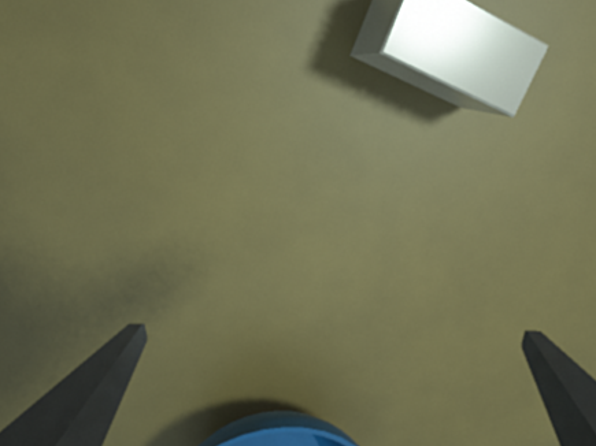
Input: depth of the block seen at column 448, row 47
Options: 185 millimetres | 117 millimetres | 463 millimetres | 293 millimetres
Output: 185 millimetres
Input: How far from the block seen at column 448, row 47 is point column 160, row 409?
Options: 539 millimetres | 112 millimetres | 246 millimetres | 1183 millimetres
Output: 246 millimetres
Input: What is the depth value of point column 387, row 196?
Options: 255 millimetres | 174 millimetres | 119 millimetres | 81 millimetres
Output: 255 millimetres
Input: In this picture, how far from the camera is point column 485, row 365?
Options: 303 millimetres | 150 millimetres | 213 millimetres
Output: 303 millimetres
Input: I need to know: is point column 385, row 248 nearer the camera than point column 428, row 427 is?
Options: Yes | No
Output: Yes
Input: Next: point column 358, row 41 or point column 160, row 409, which is closer to the camera?
Options: point column 358, row 41 | point column 160, row 409
Output: point column 358, row 41
